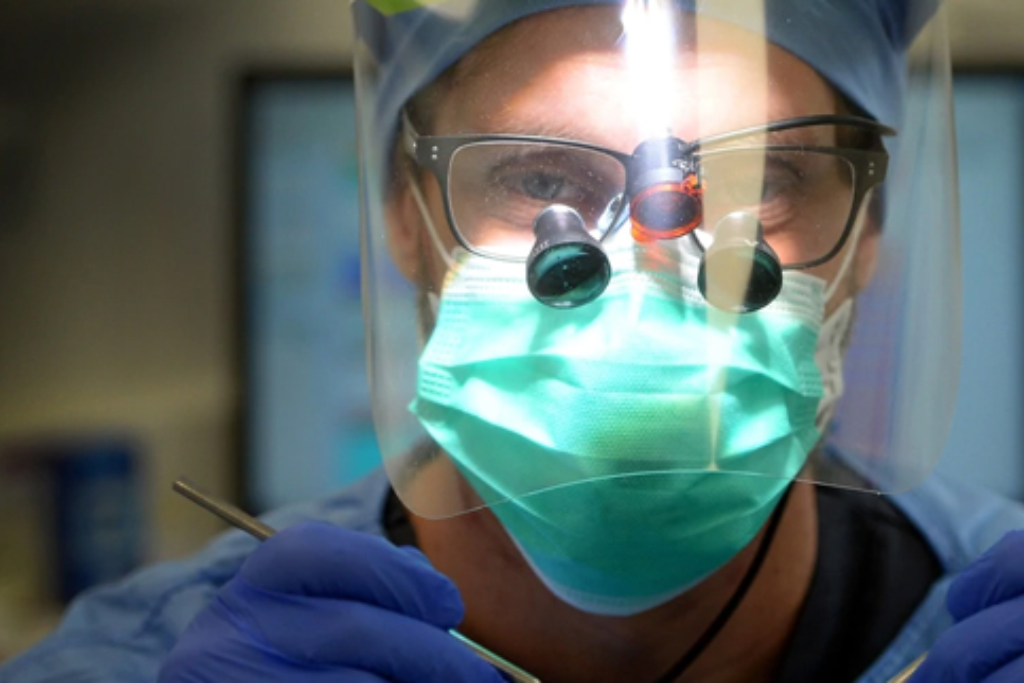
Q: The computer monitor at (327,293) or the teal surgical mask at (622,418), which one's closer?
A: the teal surgical mask
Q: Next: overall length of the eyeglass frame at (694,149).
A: 6 inches
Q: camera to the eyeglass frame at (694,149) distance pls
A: 20 inches
